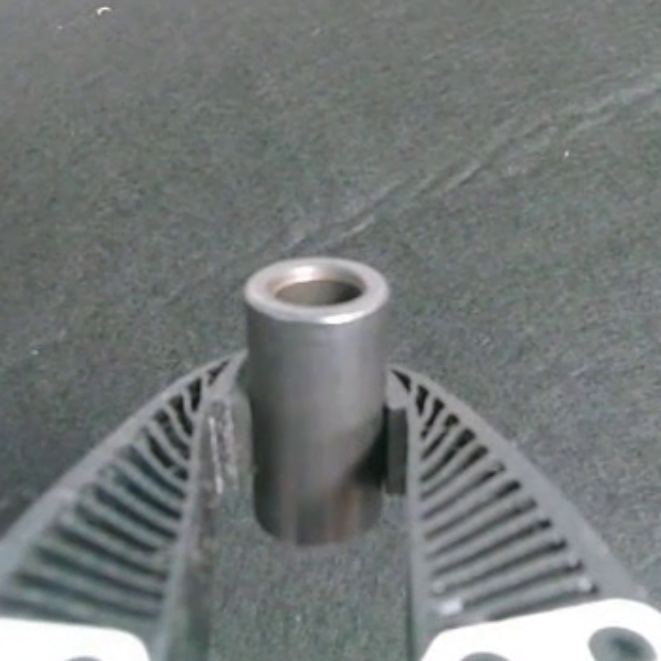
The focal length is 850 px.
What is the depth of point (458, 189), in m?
0.279
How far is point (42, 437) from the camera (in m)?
0.241
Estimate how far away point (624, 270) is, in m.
0.260
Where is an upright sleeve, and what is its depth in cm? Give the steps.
Position in the image: (317, 452)
Edges: (249, 402), (385, 402)
Size in pixels = 385 − 249 = 136 px
Real size ≈ 1.9 cm
Depth = focal length × real size ÷ size in pixels = 850 × 1.9 ÷ 136 = 11.9 cm
